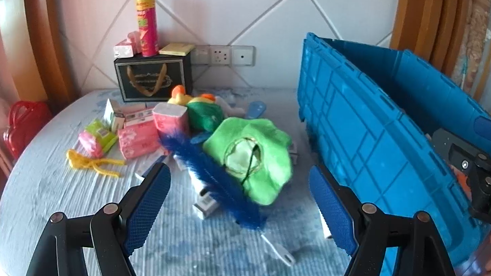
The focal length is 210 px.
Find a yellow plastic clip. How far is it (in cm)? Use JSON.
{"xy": [77, 160], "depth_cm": 45.3}
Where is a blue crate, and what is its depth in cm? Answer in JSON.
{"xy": [353, 89], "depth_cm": 30.2}
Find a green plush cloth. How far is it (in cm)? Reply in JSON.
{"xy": [232, 143], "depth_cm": 45.0}
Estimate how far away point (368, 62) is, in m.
0.556
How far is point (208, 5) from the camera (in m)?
0.692
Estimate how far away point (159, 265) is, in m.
0.298
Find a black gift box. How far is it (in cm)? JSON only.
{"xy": [145, 79], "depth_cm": 69.9}
